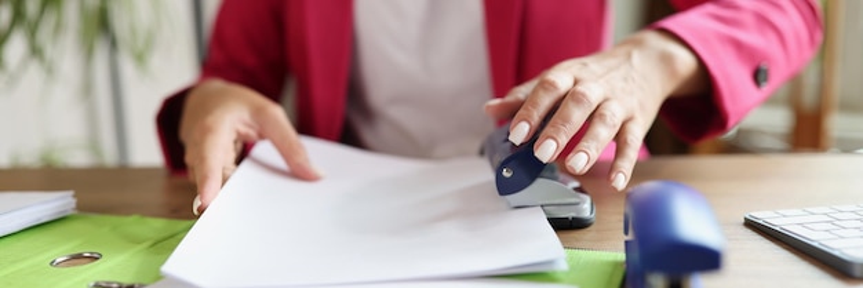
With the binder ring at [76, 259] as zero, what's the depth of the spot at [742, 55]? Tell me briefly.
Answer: Something like 18.5 cm.
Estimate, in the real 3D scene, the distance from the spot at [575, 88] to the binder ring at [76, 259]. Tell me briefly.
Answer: About 30.8 cm.
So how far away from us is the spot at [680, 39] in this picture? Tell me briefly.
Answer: Somewhere near 80.0 cm.
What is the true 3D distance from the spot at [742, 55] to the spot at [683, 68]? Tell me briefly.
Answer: ~6.7 cm
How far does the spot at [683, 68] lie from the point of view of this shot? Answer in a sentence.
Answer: I'd say 79.2 cm.
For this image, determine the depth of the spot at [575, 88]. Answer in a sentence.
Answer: It's 69.2 cm away.
